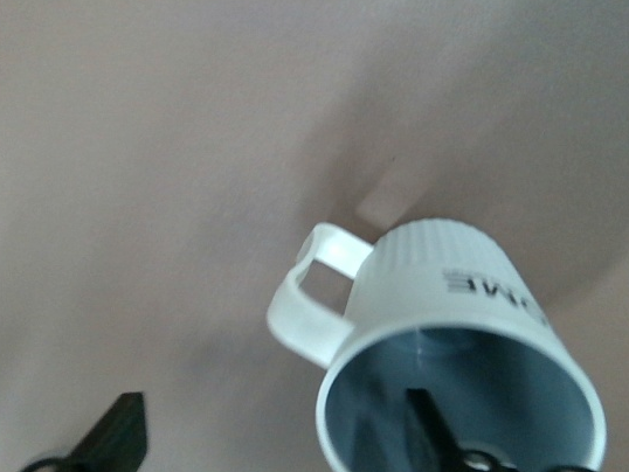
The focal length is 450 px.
Would you say the point at (69, 266) sits under 59 centimeters away from the camera?

Yes.

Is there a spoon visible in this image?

No, there is not.

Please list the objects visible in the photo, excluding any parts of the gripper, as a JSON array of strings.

["white mug", "plain pale surface"]

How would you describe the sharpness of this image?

The image is somewhat soft and lacks fine detail.

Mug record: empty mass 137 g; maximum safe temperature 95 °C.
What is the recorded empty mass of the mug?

The recorded empty mass of the mug is 137 g.

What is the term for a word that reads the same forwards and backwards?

Such a word is called a palindrome.

Straight-line distance, the point at (153, 330) to the cup at (457, 338), in cm?

17.0

